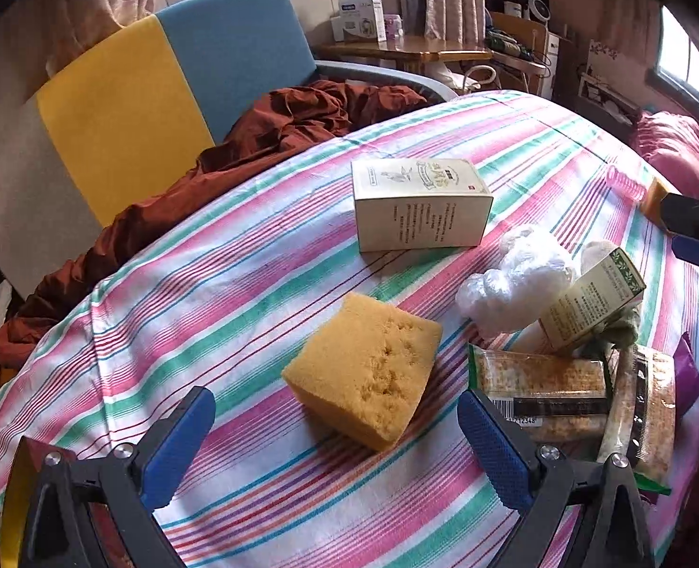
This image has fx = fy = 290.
Quick sanity check: pixel (x=500, y=480) more than 4 cm out from the camera? Reply YES or NO.
=> YES
In this picture, how far from the camera is pixel (x=379, y=515) (centimetres)?
=> 11.1
What's the z-distance of pixel (x=480, y=491) from the camera (centimetres)?
=> 11.2
Measure how far pixel (x=264, y=516) and pixel (x=432, y=349) are from each other. [centimetres]
=> 12.7
